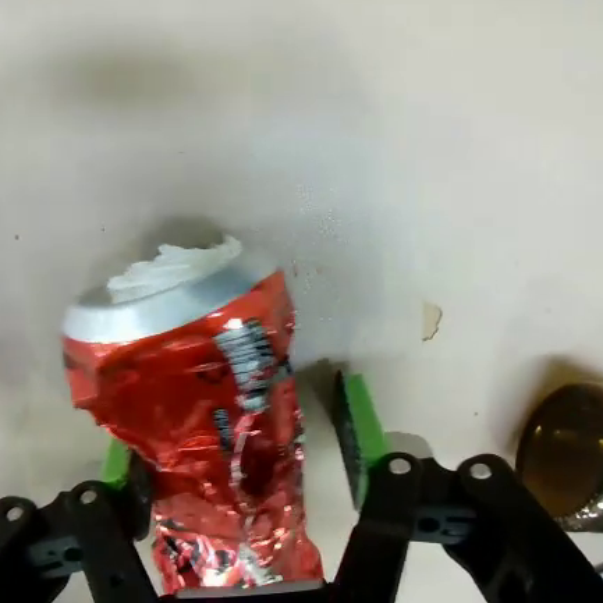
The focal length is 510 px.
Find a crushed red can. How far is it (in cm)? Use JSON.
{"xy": [180, 368], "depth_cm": 11.0}
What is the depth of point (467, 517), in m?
0.089
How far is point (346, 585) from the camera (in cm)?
7.1
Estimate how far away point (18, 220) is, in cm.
13.9
